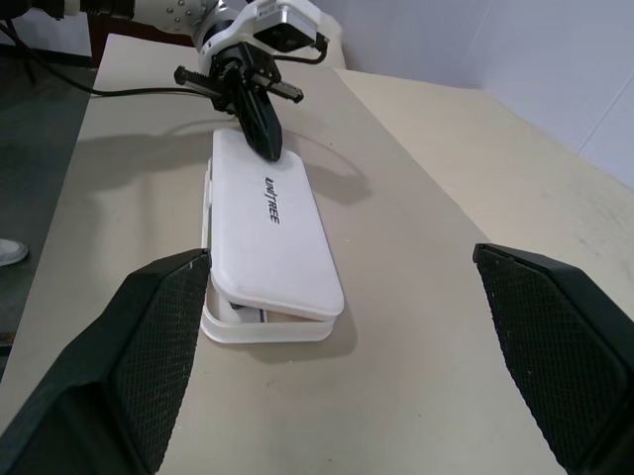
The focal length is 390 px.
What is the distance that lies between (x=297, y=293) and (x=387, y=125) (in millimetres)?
423

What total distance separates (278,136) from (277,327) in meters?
0.178

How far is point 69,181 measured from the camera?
314mm

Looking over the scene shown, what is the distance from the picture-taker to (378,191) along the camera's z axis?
1.351 ft

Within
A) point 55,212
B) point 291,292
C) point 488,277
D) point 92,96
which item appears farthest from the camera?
point 92,96

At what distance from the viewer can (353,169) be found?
439mm

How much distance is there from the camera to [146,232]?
286 mm

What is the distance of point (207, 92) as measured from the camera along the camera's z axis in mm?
344

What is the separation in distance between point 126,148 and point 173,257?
321 millimetres

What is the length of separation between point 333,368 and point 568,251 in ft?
1.047

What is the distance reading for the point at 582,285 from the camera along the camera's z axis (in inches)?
2.77

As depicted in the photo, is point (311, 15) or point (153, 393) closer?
point (153, 393)

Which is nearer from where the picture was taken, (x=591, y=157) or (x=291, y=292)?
(x=291, y=292)

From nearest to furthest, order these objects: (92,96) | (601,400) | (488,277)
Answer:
(601,400) < (488,277) < (92,96)

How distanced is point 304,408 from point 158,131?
12.65 inches

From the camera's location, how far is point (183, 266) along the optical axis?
84mm

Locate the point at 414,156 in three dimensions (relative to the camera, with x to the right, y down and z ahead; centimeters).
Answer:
(13.3, -10.3, 51.1)

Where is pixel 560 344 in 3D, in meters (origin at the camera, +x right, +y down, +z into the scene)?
(0.045, 0.020, 0.070)

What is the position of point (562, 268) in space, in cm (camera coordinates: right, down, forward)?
(4.8, 0.6, 7.4)

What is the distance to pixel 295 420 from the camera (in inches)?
7.82

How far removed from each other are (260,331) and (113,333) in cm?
16.9

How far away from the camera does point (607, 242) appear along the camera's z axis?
1.460ft

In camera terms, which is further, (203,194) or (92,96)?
(92,96)
